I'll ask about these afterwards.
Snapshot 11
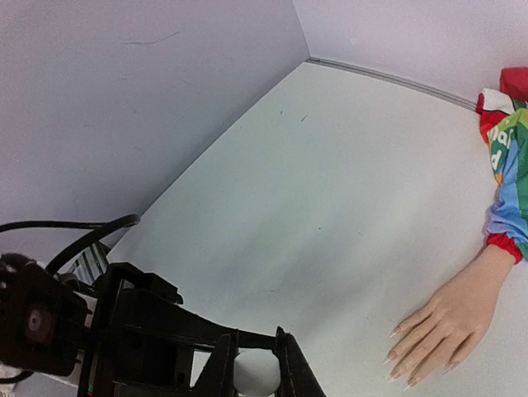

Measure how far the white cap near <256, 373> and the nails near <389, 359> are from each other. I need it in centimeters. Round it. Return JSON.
{"estimate_cm": 30}

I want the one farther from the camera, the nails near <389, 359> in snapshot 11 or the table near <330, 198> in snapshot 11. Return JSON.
{"estimate": "table"}

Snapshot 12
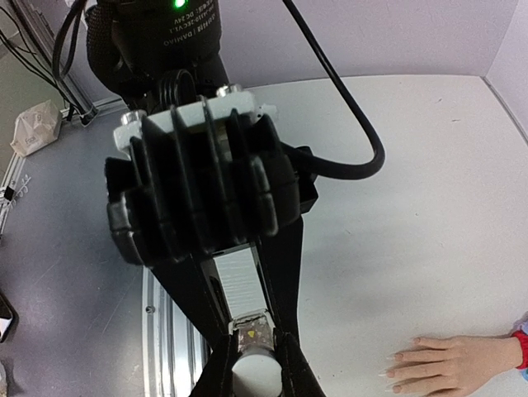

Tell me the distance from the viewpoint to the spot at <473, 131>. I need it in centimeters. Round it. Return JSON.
{"estimate_cm": 46}

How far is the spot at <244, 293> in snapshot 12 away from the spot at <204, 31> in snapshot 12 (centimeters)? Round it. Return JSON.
{"estimate_cm": 12}

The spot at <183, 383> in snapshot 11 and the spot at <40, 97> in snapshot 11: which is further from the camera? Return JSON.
{"estimate": "spot at <40, 97> in snapshot 11"}

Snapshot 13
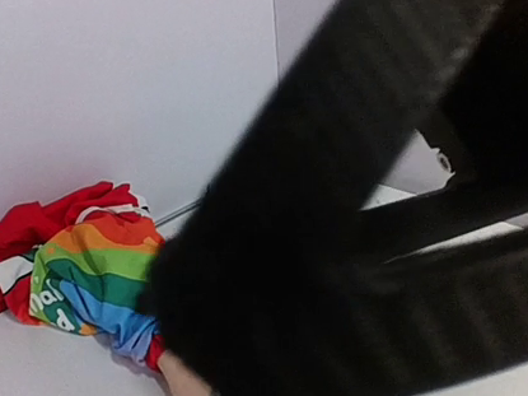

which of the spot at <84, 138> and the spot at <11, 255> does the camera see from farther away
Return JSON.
{"estimate": "spot at <84, 138>"}

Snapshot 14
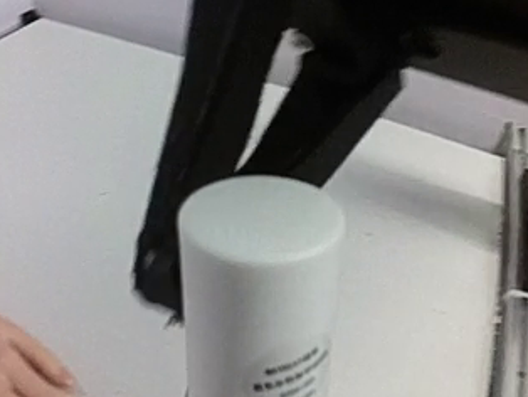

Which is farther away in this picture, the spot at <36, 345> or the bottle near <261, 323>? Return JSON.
{"estimate": "spot at <36, 345>"}

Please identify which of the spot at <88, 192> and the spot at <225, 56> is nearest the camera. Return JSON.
{"estimate": "spot at <225, 56>"}

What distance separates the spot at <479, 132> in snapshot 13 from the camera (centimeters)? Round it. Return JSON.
{"estimate_cm": 9}

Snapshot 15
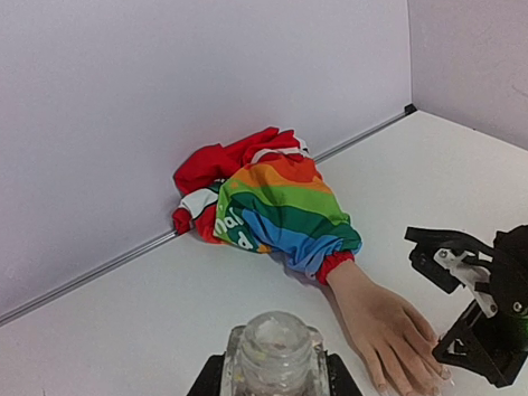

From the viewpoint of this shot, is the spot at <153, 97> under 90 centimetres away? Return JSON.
{"estimate": true}

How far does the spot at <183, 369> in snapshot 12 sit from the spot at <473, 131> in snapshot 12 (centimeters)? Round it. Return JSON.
{"estimate_cm": 67}

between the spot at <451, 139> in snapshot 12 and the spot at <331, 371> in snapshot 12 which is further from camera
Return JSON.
{"estimate": "spot at <451, 139> in snapshot 12"}

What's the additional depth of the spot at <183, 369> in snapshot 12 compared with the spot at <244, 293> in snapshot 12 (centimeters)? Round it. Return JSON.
{"estimate_cm": 20}

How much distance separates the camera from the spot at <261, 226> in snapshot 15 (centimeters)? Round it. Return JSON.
{"estimate_cm": 57}

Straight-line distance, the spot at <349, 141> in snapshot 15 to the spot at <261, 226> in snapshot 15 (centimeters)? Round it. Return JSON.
{"estimate_cm": 38}

